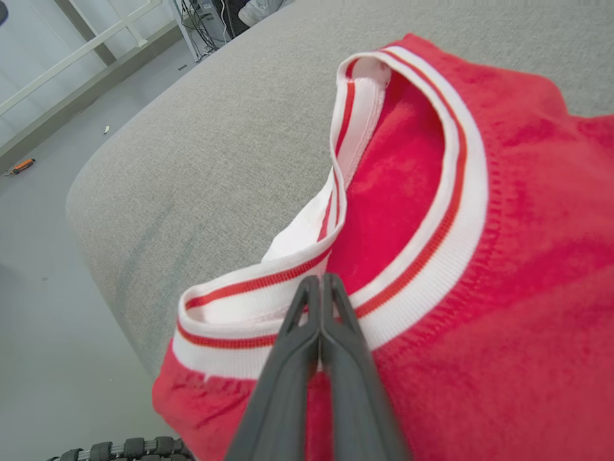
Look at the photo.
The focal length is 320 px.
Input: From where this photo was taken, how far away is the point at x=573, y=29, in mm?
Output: ~198 millimeters
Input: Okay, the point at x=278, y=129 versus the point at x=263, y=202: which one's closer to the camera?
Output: the point at x=263, y=202
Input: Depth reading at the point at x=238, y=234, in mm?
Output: ~187 millimeters
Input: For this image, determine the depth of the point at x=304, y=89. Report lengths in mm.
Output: ~273 millimeters
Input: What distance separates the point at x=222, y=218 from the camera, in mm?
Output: ~202 millimeters
